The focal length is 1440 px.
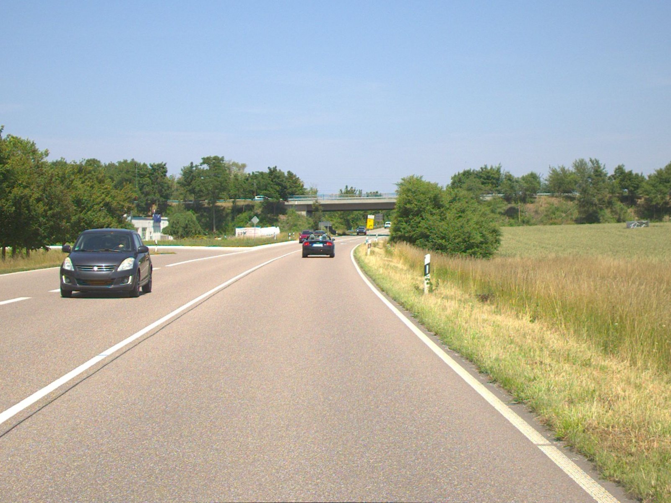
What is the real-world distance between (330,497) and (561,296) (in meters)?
16.7

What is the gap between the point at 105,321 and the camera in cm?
2292

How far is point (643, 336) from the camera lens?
58.5 feet

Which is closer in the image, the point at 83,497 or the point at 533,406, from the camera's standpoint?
the point at 83,497

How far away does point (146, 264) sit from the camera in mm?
32524

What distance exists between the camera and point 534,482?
8.74 m

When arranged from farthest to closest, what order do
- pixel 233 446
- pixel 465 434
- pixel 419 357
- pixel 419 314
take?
pixel 419 314 → pixel 419 357 → pixel 465 434 → pixel 233 446

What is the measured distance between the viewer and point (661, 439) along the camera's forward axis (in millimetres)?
9957

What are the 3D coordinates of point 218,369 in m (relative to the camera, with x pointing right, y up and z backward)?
(-1.25, -1.26, -15.30)

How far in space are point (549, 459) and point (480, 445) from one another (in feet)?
2.06

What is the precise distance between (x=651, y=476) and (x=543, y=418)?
3.24 m

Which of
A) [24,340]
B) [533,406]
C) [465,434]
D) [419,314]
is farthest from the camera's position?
[419,314]

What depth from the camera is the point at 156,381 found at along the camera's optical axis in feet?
46.2

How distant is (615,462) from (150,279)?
24178mm

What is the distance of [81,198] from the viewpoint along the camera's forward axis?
78205 millimetres

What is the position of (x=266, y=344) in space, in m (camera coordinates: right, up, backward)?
(-0.89, -1.20, -18.64)

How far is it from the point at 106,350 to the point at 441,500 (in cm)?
988

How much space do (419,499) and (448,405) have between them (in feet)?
14.2

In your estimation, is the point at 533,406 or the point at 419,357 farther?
the point at 419,357

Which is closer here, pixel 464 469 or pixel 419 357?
pixel 464 469

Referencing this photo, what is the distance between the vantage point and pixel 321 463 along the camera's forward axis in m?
9.35

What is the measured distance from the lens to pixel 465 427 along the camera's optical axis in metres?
11.0

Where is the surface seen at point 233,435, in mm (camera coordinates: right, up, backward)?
(-747, -1340, -10533)
